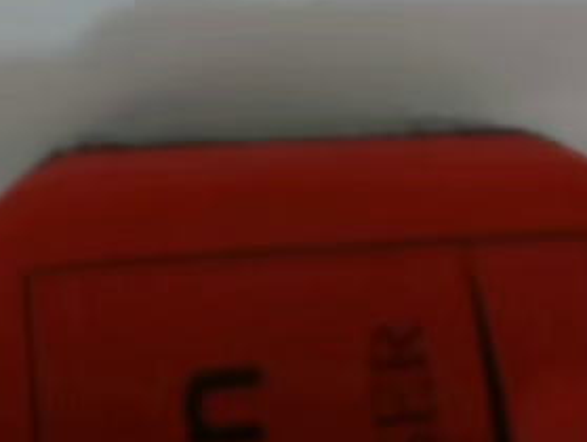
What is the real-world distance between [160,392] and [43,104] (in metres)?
0.029

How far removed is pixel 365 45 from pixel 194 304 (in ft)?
0.093

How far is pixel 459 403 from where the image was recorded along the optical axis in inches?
3.65

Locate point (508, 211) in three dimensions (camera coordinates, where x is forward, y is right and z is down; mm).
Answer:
(92, 15, -1)

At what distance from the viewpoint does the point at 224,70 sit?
0.346 ft

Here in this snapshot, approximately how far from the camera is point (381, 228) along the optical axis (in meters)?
0.091

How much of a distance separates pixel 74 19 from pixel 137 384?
32mm

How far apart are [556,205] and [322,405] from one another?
2.2 centimetres

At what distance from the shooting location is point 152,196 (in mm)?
90

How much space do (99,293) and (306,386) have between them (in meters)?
0.016

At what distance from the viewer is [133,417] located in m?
0.091

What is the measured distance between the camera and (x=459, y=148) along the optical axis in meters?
0.095

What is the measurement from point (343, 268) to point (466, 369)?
12 mm

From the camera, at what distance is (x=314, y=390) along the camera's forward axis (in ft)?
0.301

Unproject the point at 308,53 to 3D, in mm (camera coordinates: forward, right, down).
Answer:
(105, 1, -14)

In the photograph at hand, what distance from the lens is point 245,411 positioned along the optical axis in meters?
0.092

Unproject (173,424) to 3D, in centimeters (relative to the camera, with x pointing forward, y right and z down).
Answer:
(9.1, -0.9, 1.5)

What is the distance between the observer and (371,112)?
0.107 meters
